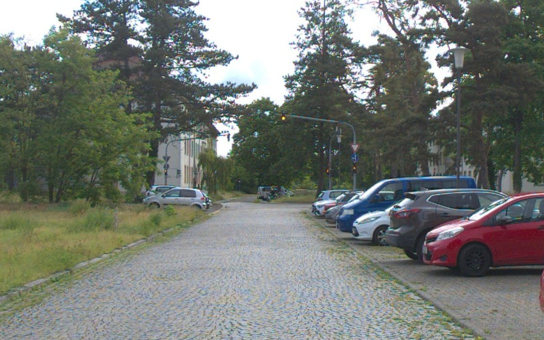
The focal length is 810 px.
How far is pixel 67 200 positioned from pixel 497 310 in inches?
1550

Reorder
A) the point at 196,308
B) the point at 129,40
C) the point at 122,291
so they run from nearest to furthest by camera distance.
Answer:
the point at 196,308 < the point at 122,291 < the point at 129,40

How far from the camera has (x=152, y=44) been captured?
73060mm

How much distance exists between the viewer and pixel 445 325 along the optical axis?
31.4 feet

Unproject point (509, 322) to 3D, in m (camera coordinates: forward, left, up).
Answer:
(9.68, -2.87, -1.76)

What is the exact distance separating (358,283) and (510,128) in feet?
171

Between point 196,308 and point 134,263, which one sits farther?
point 134,263

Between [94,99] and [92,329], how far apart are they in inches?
1649

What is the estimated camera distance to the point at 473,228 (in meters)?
14.9

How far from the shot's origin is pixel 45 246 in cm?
1899

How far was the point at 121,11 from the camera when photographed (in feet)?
216

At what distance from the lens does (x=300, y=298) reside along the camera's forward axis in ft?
37.1

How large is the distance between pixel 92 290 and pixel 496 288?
20.9 feet

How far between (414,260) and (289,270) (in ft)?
14.1

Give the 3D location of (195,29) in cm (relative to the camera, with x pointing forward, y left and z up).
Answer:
(7124, 657, 1160)

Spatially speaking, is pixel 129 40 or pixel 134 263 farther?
pixel 129 40

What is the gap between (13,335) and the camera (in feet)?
29.3

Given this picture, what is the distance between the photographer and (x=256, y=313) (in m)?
10.0

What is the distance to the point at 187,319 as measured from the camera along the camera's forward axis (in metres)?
9.55

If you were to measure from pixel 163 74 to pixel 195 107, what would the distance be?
4775 millimetres

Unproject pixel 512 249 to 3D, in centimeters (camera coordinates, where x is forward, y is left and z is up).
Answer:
(1480, -445, -141)

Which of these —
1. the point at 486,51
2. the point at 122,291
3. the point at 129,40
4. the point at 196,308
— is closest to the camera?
the point at 196,308

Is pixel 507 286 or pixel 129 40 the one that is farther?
pixel 129 40
